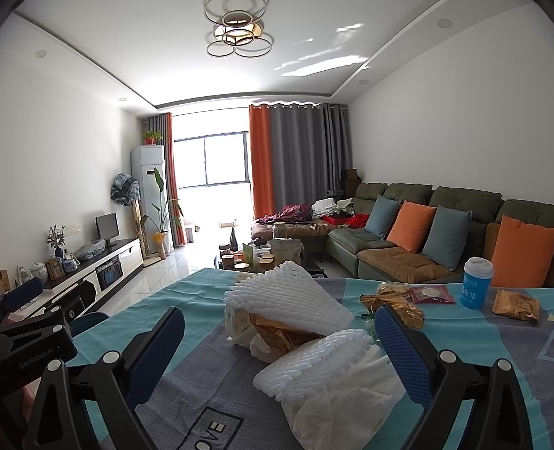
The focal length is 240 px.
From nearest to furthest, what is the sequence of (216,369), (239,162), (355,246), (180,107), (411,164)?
(216,369) < (355,246) < (411,164) < (180,107) < (239,162)

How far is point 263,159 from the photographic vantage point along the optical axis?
3.489 metres

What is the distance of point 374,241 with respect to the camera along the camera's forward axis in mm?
1806

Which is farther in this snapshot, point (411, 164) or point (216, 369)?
point (411, 164)

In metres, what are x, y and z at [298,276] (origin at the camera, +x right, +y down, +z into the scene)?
(0.022, 0.053, 0.237)

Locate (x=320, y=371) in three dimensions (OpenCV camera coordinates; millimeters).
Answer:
(25, 85, 115)

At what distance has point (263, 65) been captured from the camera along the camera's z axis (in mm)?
2262

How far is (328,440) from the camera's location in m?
0.091

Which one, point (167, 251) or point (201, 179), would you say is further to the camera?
point (201, 179)

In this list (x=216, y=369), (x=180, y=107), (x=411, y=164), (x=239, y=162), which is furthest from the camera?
(x=239, y=162)

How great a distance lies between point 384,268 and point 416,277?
273mm

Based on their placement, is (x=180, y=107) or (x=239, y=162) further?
(x=239, y=162)

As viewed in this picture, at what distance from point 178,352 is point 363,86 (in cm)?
343.4

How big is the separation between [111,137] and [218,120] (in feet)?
5.808

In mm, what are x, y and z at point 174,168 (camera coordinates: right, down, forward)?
(-1618, -910, 3386)

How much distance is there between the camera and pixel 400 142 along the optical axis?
7.119 feet

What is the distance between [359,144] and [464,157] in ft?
6.588

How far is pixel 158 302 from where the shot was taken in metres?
0.354

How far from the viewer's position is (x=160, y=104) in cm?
294.9

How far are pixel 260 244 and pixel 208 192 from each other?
8.258ft

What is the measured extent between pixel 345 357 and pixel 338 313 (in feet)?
0.239

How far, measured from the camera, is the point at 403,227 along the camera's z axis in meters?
1.613

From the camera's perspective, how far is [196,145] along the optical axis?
3.710m
